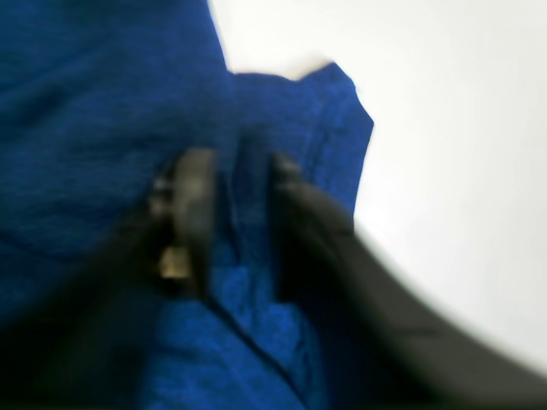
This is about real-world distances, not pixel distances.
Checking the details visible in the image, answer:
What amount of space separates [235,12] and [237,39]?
0.012m

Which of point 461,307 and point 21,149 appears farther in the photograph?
point 461,307

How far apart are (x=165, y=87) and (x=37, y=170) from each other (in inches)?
2.31

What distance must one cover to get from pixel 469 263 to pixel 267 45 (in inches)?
5.89

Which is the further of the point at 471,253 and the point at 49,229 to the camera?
the point at 471,253

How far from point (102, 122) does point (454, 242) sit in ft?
0.577

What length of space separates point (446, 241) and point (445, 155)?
0.143 ft

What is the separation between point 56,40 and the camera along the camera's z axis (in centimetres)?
12.3

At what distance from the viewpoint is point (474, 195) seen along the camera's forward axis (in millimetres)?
186

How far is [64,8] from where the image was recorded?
0.122 metres

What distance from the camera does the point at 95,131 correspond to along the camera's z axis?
0.127 meters

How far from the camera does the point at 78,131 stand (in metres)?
0.126

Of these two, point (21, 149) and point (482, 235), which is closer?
point (21, 149)

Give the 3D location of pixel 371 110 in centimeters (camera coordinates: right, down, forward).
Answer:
(4.5, -4.5, 17.1)

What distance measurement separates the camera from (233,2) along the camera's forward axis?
0.156 meters

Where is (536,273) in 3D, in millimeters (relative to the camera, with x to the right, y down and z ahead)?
(136, 36, 197)

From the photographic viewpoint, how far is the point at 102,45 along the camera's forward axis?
0.413ft

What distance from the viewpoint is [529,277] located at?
7.75 inches

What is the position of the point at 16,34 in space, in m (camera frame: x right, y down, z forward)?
(-0.097, -0.064, 0.120)

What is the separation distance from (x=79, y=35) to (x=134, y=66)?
0.023 m

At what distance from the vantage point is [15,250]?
12.4 cm
